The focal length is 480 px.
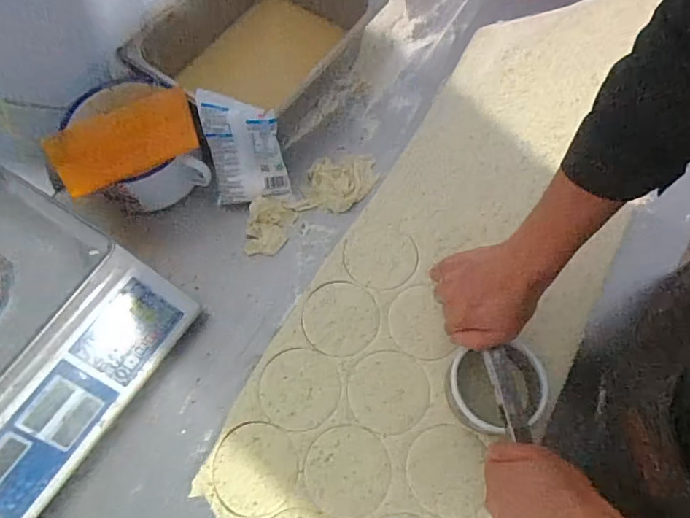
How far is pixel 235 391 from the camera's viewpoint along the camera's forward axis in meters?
0.60

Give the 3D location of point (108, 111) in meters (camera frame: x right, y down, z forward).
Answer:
(-0.324, -0.202, 0.651)

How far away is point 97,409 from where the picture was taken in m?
0.55

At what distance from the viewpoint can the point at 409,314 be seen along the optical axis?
0.62m

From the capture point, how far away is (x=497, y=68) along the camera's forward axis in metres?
0.80

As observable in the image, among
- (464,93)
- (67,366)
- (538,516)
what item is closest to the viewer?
(538,516)

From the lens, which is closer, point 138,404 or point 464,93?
point 138,404

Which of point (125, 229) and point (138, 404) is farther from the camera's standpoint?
point (125, 229)

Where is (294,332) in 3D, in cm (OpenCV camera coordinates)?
(-6.5, 9.5, 61.4)

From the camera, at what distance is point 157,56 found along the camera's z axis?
83.2cm

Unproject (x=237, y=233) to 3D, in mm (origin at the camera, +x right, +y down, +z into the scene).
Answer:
(-153, -36, 676)

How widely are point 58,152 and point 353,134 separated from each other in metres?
0.41

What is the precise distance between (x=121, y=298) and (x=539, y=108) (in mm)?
668

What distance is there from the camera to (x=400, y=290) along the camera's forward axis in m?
0.64

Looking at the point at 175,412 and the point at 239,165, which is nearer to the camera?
the point at 175,412

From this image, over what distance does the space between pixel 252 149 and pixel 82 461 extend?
430 millimetres

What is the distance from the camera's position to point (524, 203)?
682mm

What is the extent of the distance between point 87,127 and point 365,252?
0.41 meters

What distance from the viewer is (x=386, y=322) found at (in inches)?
24.30

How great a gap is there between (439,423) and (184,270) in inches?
15.09

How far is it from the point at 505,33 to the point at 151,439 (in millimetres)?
839

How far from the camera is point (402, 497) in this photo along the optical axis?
542mm

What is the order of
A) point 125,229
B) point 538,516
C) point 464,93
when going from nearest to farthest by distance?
point 538,516 → point 125,229 → point 464,93
